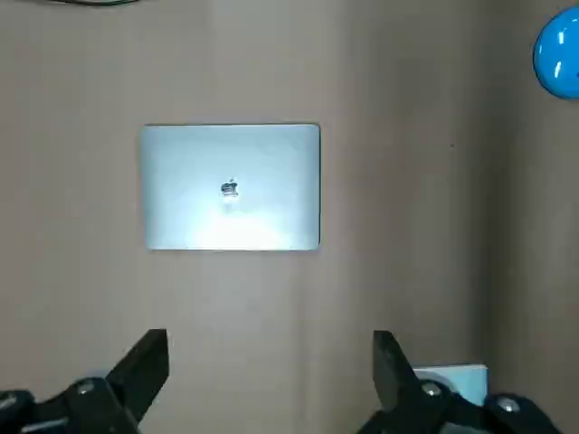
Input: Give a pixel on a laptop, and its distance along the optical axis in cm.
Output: (230,186), 60.6 centimetres
